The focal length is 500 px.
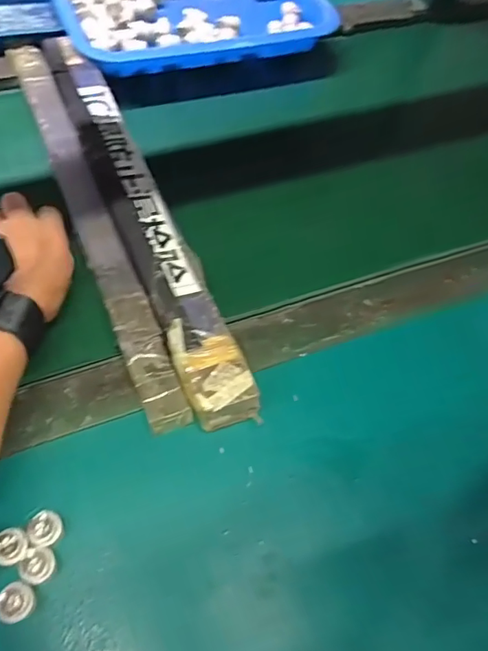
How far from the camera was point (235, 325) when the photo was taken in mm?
446

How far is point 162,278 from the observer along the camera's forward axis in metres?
0.424

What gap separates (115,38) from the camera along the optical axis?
0.619m

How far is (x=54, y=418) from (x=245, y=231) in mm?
748

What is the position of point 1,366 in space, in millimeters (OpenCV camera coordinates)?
(-160, 27, 311)

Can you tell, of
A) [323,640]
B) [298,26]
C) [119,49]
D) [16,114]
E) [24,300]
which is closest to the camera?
[24,300]

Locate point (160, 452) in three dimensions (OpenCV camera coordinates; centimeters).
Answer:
(-7.4, 11.2, 42.5)

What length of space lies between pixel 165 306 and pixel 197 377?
0.224 feet

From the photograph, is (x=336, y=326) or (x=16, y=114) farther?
(x=16, y=114)

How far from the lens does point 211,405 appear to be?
365 mm

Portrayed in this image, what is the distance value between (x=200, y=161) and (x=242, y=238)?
0.575ft

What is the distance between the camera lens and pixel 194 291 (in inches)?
16.68

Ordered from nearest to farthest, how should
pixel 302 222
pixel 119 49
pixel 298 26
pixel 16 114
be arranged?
1. pixel 16 114
2. pixel 119 49
3. pixel 298 26
4. pixel 302 222

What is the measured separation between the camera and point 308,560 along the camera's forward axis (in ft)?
1.410

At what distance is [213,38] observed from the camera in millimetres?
654

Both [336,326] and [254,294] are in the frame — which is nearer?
[336,326]

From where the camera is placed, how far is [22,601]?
11.06 inches

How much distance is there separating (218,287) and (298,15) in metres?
0.529

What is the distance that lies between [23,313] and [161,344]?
113mm

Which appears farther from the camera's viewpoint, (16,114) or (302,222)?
(302,222)

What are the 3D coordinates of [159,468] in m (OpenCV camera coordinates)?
(-0.075, 0.127, 0.426)

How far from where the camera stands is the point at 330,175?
916 millimetres

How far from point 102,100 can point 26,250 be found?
242 millimetres
